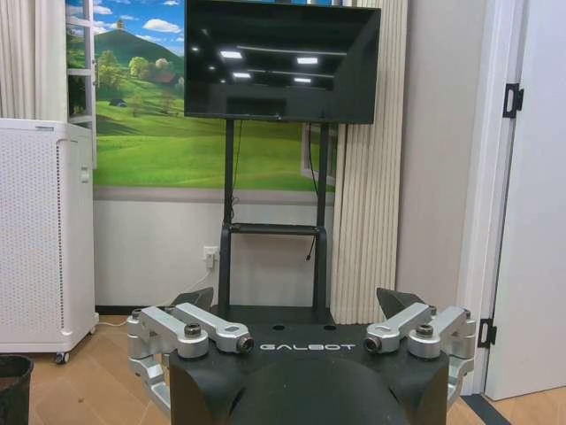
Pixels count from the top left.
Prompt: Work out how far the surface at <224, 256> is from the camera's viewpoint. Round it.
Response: approx. 1.8 meters

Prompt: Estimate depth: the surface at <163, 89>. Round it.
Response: approx. 1.9 meters

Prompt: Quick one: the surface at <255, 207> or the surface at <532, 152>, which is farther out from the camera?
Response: the surface at <255, 207>

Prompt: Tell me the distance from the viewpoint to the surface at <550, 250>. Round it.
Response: approx. 1.4 meters

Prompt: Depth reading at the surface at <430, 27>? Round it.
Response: approx. 1.7 meters

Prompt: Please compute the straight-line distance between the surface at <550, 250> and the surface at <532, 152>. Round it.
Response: approx. 0.4 meters

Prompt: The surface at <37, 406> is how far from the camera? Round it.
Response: approx. 1.2 meters

